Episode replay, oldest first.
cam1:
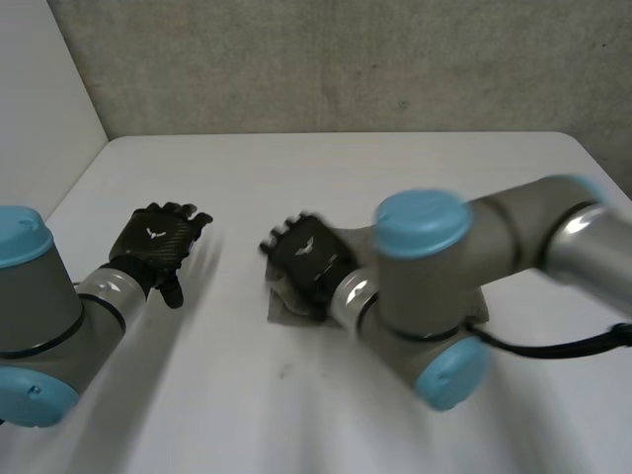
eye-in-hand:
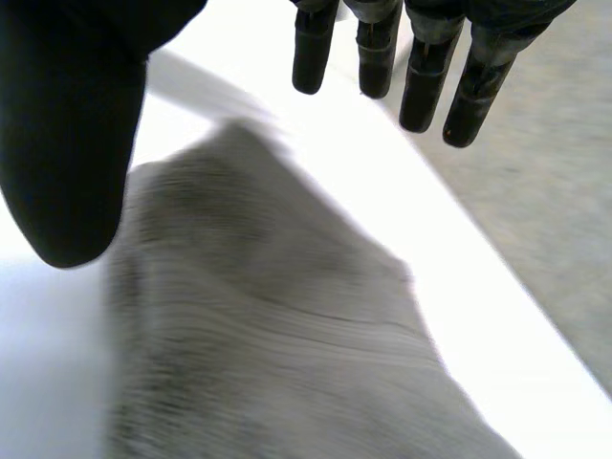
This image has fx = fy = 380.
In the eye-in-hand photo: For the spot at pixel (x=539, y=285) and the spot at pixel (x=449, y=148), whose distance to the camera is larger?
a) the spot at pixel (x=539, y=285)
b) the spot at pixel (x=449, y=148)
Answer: b
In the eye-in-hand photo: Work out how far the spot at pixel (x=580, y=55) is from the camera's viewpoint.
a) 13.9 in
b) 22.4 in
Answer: b
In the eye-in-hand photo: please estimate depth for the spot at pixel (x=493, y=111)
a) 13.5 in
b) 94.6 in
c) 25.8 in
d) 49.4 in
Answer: c
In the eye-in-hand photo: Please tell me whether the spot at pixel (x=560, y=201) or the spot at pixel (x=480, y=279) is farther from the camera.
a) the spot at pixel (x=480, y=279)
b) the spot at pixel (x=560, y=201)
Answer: b
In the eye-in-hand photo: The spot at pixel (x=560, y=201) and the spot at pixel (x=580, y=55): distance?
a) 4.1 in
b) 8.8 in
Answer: b
